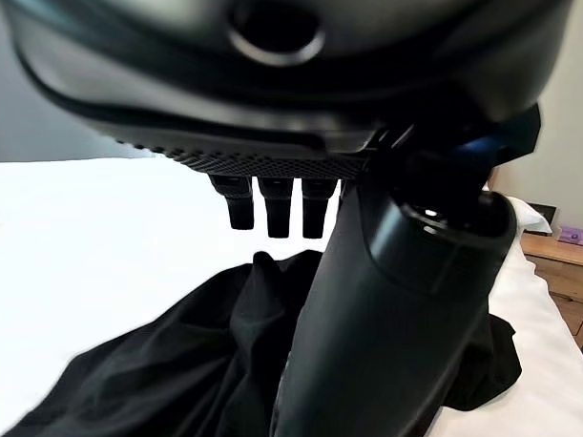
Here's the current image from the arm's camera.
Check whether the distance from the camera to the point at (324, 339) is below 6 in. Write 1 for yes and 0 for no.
1

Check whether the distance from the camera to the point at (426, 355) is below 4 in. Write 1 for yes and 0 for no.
1

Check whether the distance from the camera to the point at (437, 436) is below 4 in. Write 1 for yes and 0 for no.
0

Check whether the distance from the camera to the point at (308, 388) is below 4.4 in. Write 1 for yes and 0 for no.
1

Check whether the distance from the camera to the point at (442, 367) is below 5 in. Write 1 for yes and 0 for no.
1

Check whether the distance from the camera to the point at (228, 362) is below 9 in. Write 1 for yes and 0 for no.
1

